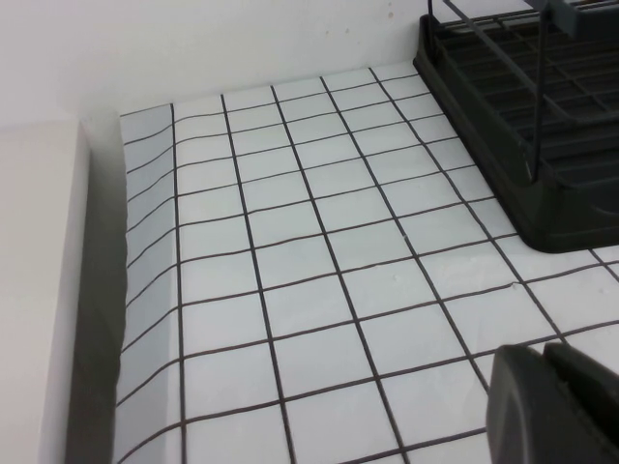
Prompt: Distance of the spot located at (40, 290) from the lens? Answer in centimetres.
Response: 36.5 cm

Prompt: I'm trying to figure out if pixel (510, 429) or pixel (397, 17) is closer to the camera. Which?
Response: Pixel (510, 429)

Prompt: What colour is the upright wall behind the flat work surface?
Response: White or off-white

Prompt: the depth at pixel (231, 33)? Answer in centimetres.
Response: 52.6 cm

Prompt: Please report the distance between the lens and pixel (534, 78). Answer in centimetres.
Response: 49.3 cm

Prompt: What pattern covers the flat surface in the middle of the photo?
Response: A grid of dark lines

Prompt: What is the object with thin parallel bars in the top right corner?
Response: It looks like a rack or basket with a solid rim around its base.

